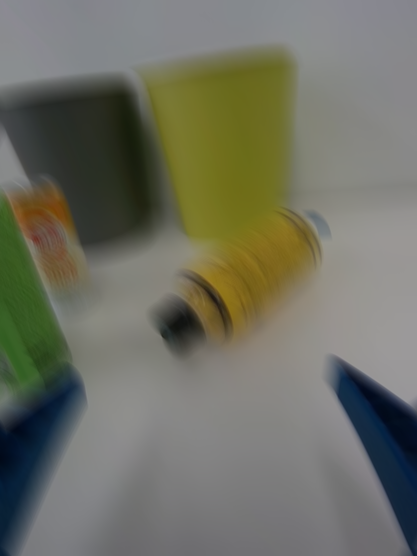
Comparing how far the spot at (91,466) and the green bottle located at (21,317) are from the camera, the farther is the green bottle located at (21,317).
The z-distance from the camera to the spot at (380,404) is 5 inches.
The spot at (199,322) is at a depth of 11 inches.
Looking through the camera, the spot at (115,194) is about 20 inches away.
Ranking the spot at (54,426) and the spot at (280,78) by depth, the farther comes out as the spot at (280,78).
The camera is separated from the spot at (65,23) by 20 inches.
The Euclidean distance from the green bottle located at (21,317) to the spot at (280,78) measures 15 inches.
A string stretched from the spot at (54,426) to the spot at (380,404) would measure 5 inches.
